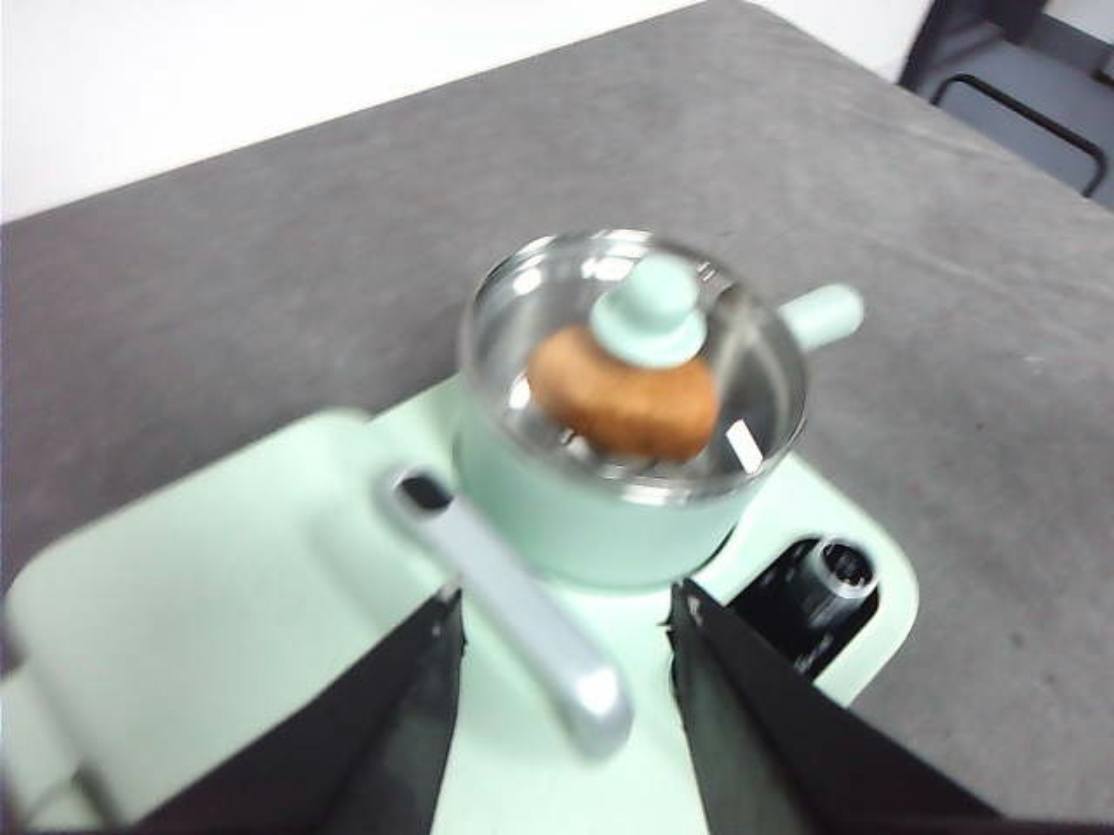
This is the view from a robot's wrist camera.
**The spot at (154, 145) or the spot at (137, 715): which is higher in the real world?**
the spot at (137, 715)

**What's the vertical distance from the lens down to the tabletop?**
~39.6 cm

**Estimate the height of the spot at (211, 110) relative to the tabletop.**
~3.2 cm

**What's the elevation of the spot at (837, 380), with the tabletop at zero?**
~0.0 cm

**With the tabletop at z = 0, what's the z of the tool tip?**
~28.3 cm

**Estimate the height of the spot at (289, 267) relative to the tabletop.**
~0.0 cm

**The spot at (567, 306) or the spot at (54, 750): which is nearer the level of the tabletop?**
the spot at (54, 750)

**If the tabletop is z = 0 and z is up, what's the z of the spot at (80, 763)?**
~7.9 cm

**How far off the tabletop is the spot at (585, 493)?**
~13.5 cm

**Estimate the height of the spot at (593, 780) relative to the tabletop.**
~8.9 cm

